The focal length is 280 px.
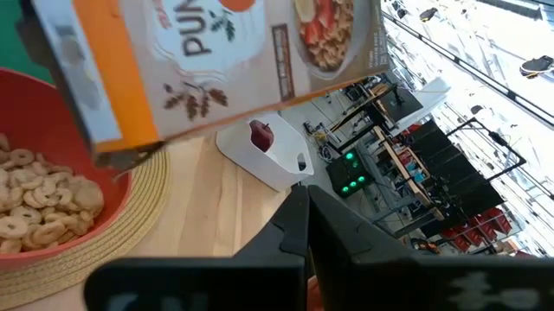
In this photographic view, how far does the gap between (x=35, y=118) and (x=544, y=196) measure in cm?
479.5

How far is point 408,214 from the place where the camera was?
314.3cm

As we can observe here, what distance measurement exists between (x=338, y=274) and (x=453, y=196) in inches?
146.95

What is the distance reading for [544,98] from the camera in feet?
10.686

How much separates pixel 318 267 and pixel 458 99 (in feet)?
15.711

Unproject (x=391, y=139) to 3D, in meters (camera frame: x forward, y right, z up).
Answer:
(3.509, 1.448, 0.189)

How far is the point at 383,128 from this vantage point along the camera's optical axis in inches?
143.61

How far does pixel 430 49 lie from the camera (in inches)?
169.27

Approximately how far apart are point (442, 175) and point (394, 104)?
1.041 meters

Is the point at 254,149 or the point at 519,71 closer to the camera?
the point at 254,149

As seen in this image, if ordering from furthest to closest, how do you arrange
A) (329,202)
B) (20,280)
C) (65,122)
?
(65,122) → (20,280) → (329,202)

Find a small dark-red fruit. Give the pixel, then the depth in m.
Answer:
[260, 134], 0.509 m

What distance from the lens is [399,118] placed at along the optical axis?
11.596 ft

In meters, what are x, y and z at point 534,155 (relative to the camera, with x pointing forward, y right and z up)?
(3.498, 3.252, -0.019)

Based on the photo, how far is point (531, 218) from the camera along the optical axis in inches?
136.76

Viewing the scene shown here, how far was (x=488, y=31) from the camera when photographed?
3.517 m

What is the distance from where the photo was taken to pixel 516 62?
3364 mm

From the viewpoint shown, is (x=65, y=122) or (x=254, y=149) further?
(x=254, y=149)
